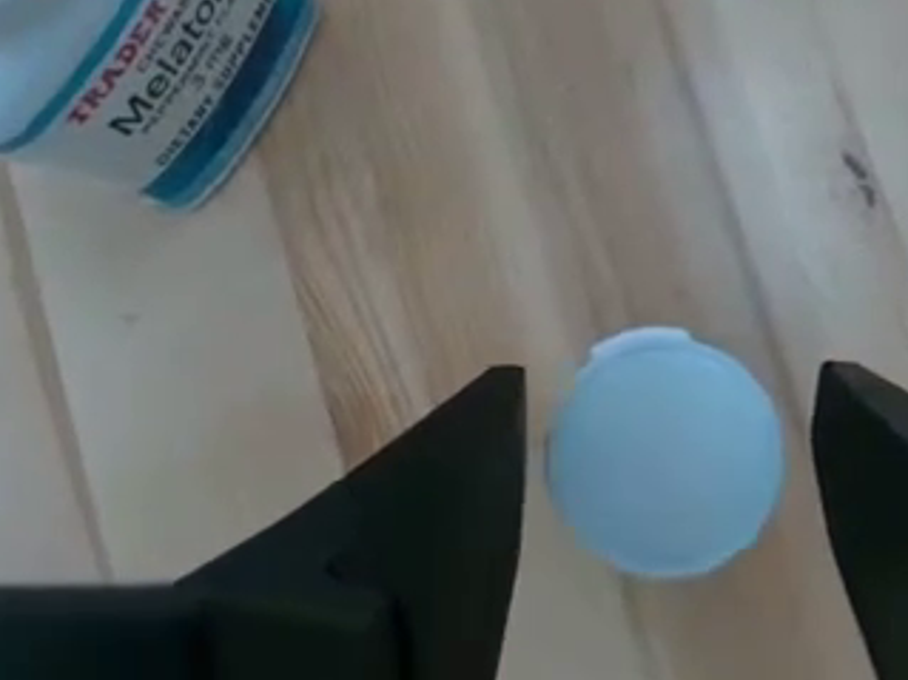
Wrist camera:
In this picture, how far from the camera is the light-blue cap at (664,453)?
The light-blue cap at (664,453) sits about 9.9 cm away.
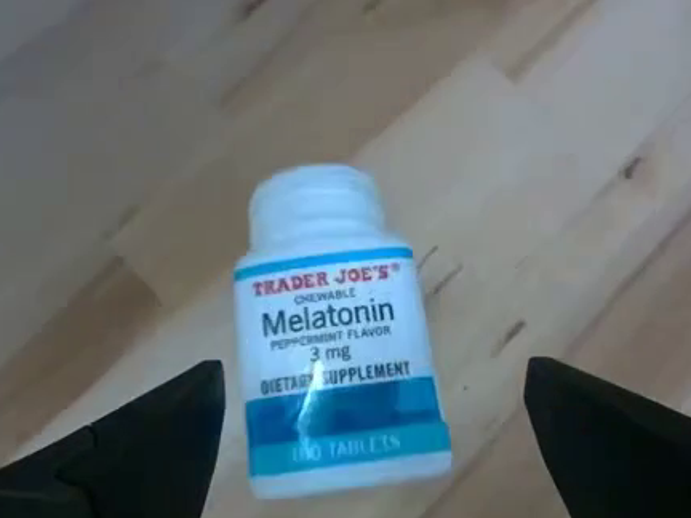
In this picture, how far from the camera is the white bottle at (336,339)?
The white bottle at (336,339) sits about 12.5 cm away.
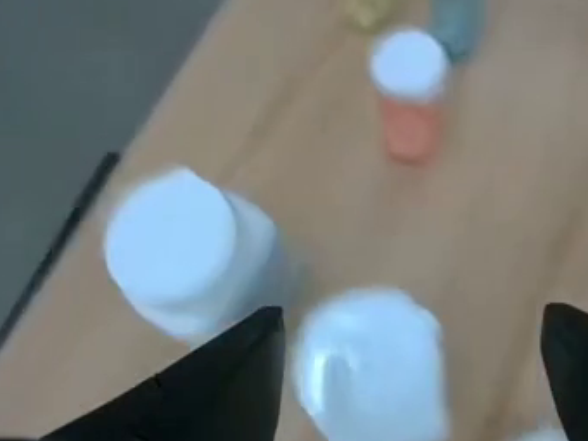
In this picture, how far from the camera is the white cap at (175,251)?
The white cap at (175,251) sits about 15.5 cm away.
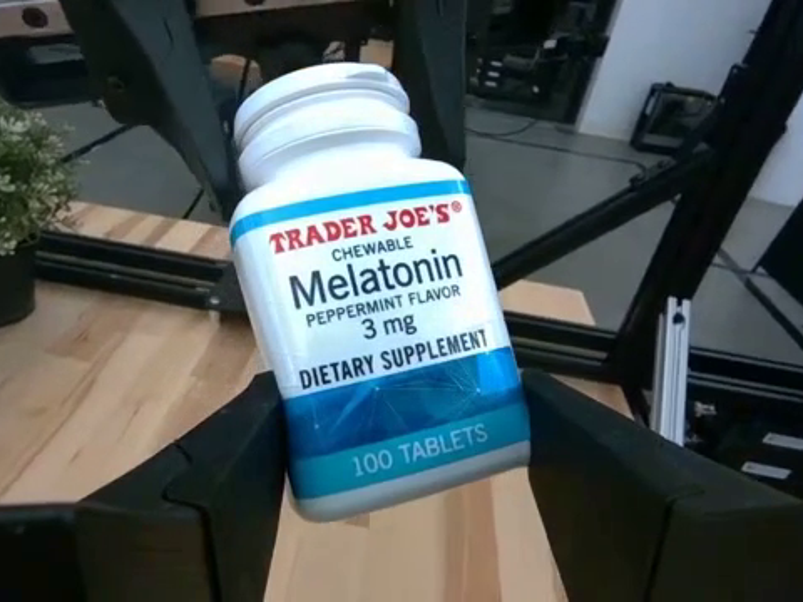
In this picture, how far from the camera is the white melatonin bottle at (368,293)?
The white melatonin bottle at (368,293) sits about 9.7 cm away.
